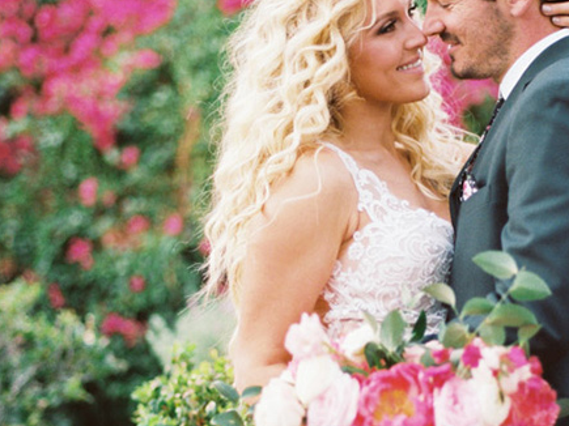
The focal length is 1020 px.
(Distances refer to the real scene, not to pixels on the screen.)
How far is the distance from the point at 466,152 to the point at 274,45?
0.78 m

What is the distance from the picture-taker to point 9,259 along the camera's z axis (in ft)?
27.0

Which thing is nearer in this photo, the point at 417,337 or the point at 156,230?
the point at 417,337

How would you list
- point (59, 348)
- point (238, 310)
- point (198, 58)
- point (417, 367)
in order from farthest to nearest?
point (198, 58), point (59, 348), point (238, 310), point (417, 367)

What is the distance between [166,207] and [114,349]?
1087 mm

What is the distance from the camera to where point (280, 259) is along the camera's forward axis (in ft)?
7.95

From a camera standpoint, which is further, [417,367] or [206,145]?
[206,145]

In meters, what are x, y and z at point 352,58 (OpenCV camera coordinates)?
(0.18, -0.41, 2.72)

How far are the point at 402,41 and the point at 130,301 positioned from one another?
5.05m

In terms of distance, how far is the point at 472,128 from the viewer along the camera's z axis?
6.92 meters

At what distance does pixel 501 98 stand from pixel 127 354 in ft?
18.4

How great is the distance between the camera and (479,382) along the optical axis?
1.68 metres

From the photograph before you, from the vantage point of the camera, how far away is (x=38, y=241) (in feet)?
26.2

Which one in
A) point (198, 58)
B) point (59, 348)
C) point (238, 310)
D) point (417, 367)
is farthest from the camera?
point (198, 58)

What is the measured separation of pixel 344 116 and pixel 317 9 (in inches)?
11.5

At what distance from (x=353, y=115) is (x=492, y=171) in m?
0.68

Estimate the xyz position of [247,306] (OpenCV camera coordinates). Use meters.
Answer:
(-0.09, 0.22, 2.43)

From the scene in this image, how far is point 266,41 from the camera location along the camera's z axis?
113 inches

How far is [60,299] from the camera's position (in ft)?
25.9

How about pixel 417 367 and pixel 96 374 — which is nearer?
pixel 417 367

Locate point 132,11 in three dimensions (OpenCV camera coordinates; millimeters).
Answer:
(-1067, -1431, 7501)

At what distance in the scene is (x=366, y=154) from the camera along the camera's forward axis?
278 centimetres

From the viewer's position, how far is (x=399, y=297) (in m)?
2.49
